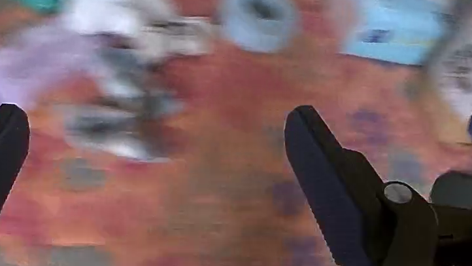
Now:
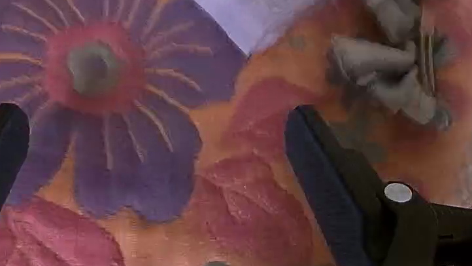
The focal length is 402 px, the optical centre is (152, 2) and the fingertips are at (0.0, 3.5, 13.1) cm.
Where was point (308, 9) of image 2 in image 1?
[58, 83]
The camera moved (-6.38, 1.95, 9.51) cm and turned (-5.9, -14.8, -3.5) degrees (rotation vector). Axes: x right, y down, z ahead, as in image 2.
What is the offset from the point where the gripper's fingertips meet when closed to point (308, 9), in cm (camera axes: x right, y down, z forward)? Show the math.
Match in image 1: (58, 83)
Lens distortion: too large to triangulate
Depth by eye ~ 15.5 cm
Right of the camera ~ 6.3 cm
Down from the camera ~ 0.3 cm
Offset = (right, down, depth) - fingertips = (6.3, 0.3, 15.5) - (0.0, 3.5, 13.1) = (6.3, -3.2, 2.4) cm
Would closing now pinch that exact spot? no
